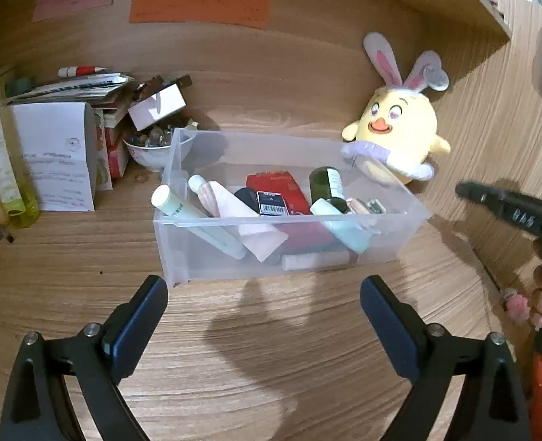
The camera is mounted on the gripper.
Relative to the camera, point (x=203, y=285) sits at a depth of 20.6cm.
Checking the counter @ (x=224, y=372) against point (x=148, y=310), the farther from the camera turns out to be the counter @ (x=224, y=372).
Measured from the camera, point (x=362, y=60) is 36.5cm away.
Along the camera's viewing axis, point (x=305, y=109) is 41.0cm out.
